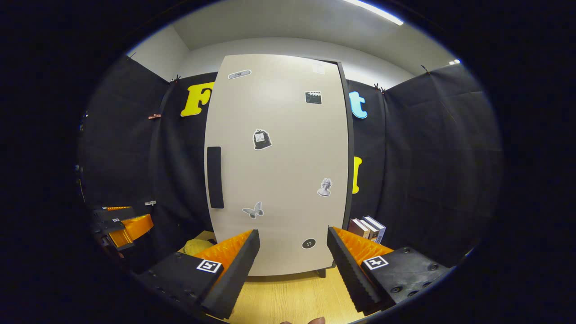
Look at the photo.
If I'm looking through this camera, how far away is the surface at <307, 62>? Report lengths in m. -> It's 0.325 m away.
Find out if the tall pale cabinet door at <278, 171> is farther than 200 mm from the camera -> Yes
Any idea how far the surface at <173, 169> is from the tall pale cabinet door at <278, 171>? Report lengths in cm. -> 72.7 cm
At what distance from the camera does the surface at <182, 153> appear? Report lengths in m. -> 0.665 m from the camera.
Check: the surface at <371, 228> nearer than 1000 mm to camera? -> Yes
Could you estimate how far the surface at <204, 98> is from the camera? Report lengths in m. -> It's about 0.687 m away.
